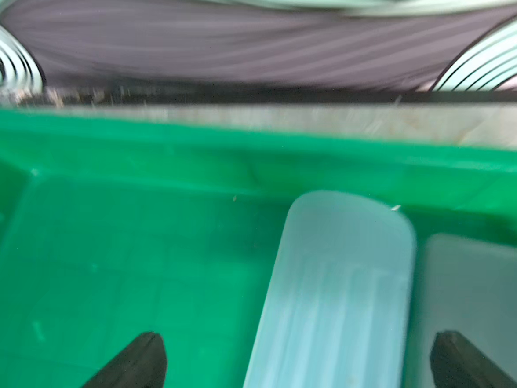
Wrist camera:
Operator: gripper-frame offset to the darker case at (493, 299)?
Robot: The hand-frame displacement from the fingertips to the darker case at (493, 299) is 0.104 meters to the right, 0.039 meters down and 0.051 meters forward.
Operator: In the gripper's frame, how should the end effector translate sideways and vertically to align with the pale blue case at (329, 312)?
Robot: It's 0.017 meters to the right and 0.051 meters down.
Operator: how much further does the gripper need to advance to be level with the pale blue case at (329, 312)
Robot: Approx. 0.054 meters.
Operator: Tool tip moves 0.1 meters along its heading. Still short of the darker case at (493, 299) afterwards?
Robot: No
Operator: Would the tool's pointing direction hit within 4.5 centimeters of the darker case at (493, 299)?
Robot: No
